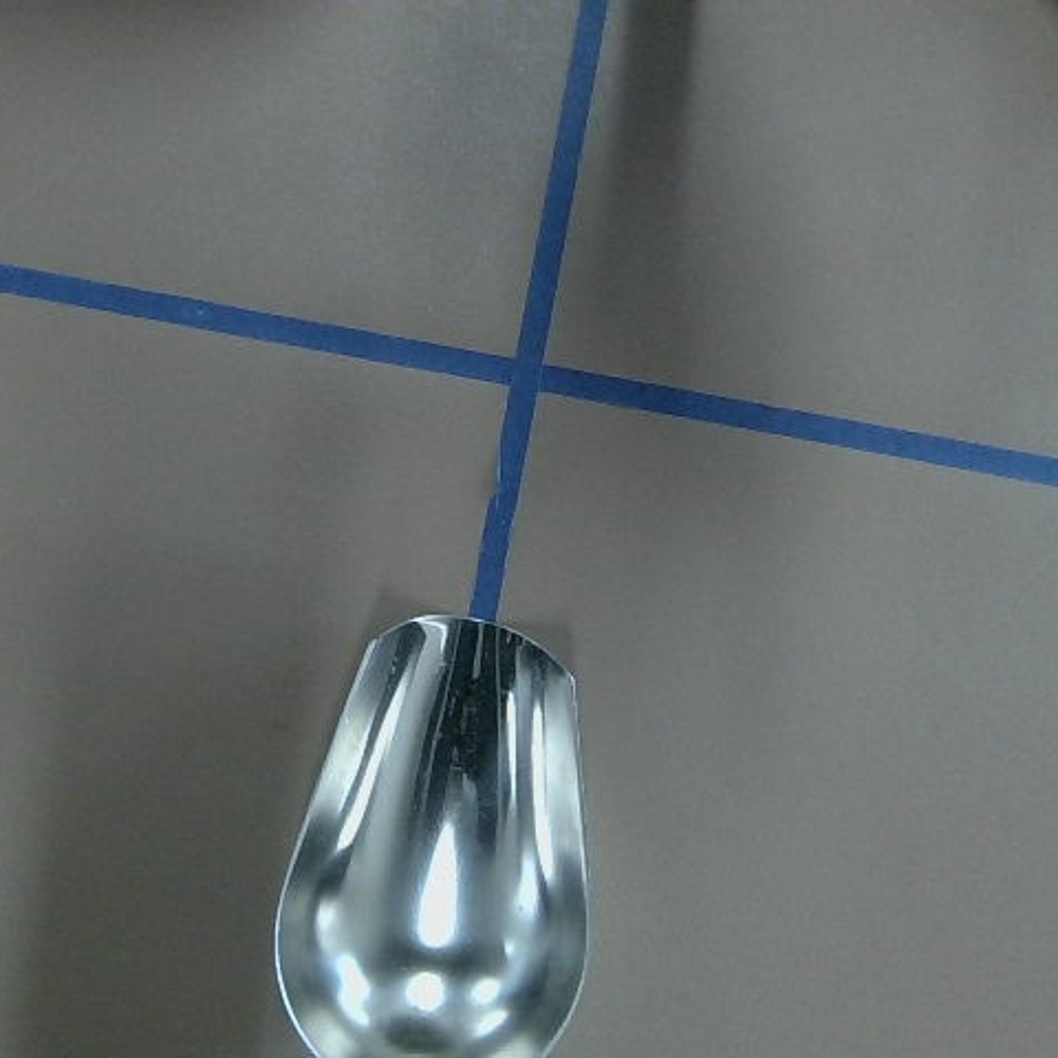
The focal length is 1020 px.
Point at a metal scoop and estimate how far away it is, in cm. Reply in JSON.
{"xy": [430, 915], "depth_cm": 32.0}
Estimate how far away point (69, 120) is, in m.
0.365
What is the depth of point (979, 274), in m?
0.368
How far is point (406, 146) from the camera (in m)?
0.367
